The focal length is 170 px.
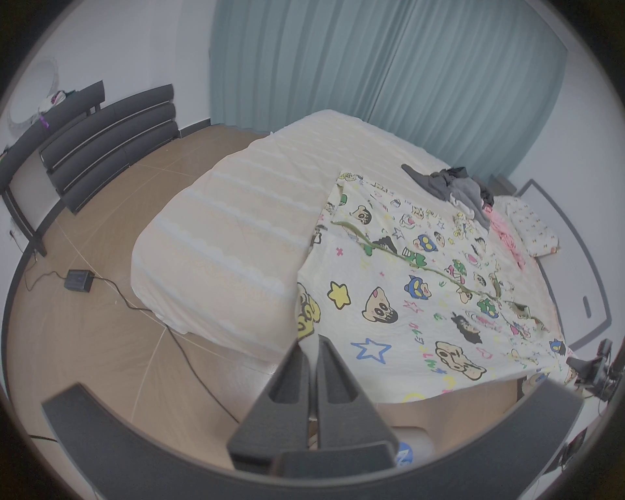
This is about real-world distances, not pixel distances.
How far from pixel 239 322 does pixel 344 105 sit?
1.742m

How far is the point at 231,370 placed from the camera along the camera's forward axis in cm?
43.7

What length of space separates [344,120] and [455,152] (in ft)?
4.009

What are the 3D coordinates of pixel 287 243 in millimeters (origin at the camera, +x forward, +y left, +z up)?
(237, 34, 9)

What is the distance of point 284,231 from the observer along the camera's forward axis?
0.248 metres

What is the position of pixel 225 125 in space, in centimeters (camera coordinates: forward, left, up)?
(157.5, 102.1, 146.5)

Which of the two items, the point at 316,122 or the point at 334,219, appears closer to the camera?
the point at 334,219

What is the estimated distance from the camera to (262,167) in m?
0.350

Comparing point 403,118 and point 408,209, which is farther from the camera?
point 403,118

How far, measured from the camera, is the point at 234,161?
0.350m

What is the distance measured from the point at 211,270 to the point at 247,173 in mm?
234

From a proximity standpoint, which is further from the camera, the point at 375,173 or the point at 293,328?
the point at 375,173

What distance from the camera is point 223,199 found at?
0.866ft

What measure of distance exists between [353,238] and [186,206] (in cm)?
27.6

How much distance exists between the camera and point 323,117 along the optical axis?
2.731ft

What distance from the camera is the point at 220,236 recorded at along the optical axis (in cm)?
21.8

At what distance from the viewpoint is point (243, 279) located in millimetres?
194

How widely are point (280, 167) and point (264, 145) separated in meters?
0.139

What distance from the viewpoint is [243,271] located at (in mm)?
198

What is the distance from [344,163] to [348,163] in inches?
0.41

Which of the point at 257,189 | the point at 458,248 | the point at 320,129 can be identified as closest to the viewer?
the point at 257,189

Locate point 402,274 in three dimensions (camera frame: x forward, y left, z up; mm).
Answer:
(235, -136, -37)

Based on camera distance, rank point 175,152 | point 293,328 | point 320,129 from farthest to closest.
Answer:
point 175,152 → point 320,129 → point 293,328
